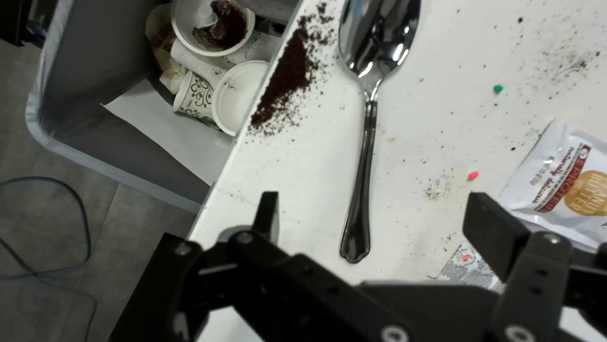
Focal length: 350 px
<question>Range to the point at [133, 323]?</question>
<answer>0.080 metres.</answer>
<question>what's the real distance the bin at [85, 90] to the counter at [308, 185]</question>
<answer>0.486 metres.</answer>
<question>Ranking the bin at [85, 90] and the counter at [308, 185] by distance from the camera, which comes out farther?</question>
<answer>The bin.</answer>
<question>What's the distance to the snack packet at [566, 189] from the camera position?</question>
<answer>0.234 metres.</answer>
<question>Does the spoon at [367, 137] appear closer to the camera than the plain white cup at [240, 97] in this picture?</question>
<answer>Yes.</answer>
<question>is the point at [34, 129] behind the point at [431, 81] depth-wise</question>
<answer>Yes.</answer>
<question>For this image, is the point at [369, 140] less than 0.4 metres away from the camera?</question>
<answer>Yes.</answer>
<question>From the point at [266, 253], how far is the spoon at [367, 137]?</question>
<answer>0.130 metres.</answer>
